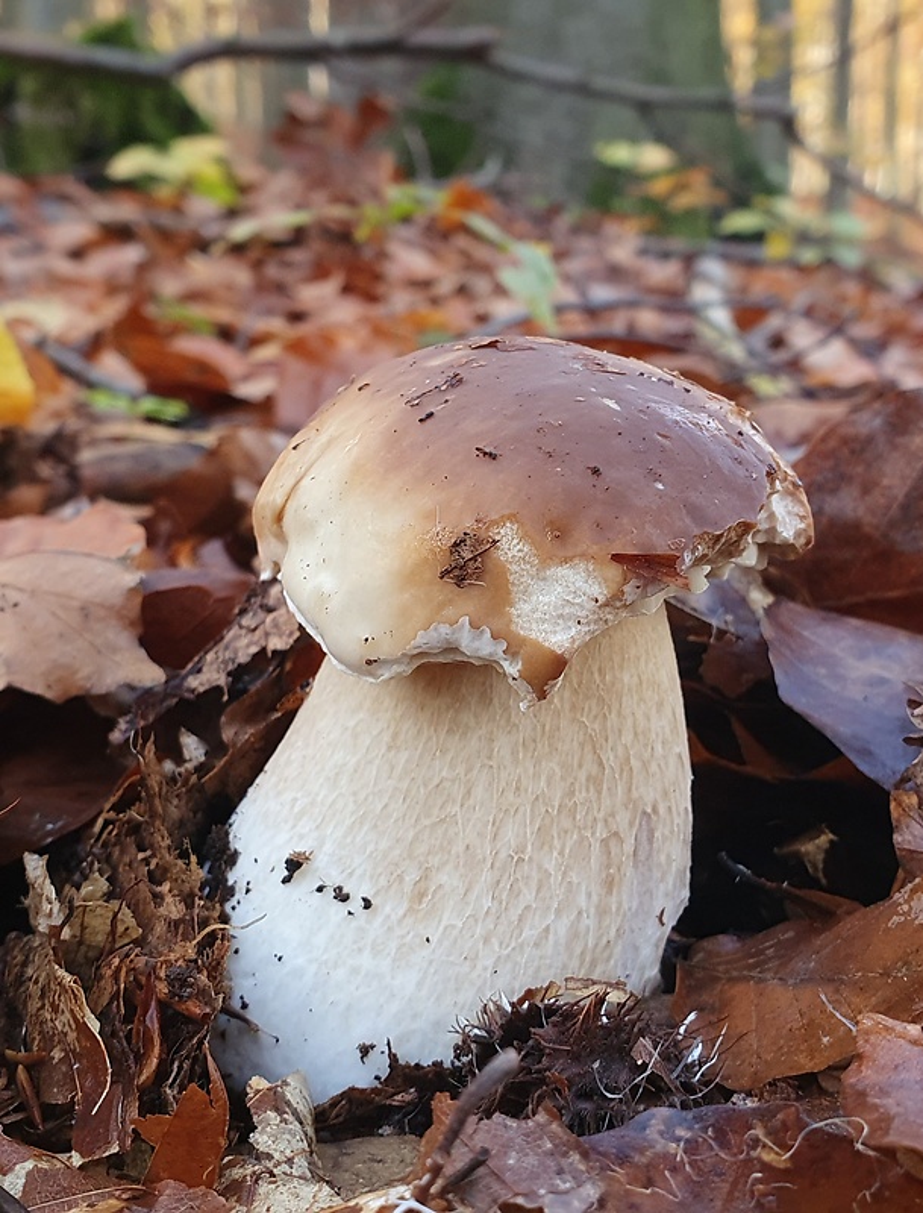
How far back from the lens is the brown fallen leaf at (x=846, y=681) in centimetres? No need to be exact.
28

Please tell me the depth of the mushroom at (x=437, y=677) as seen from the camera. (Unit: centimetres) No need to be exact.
25

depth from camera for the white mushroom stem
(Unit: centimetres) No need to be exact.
25

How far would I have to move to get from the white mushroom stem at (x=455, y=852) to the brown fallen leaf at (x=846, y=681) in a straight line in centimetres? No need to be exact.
7

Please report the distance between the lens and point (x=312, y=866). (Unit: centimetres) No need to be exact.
26

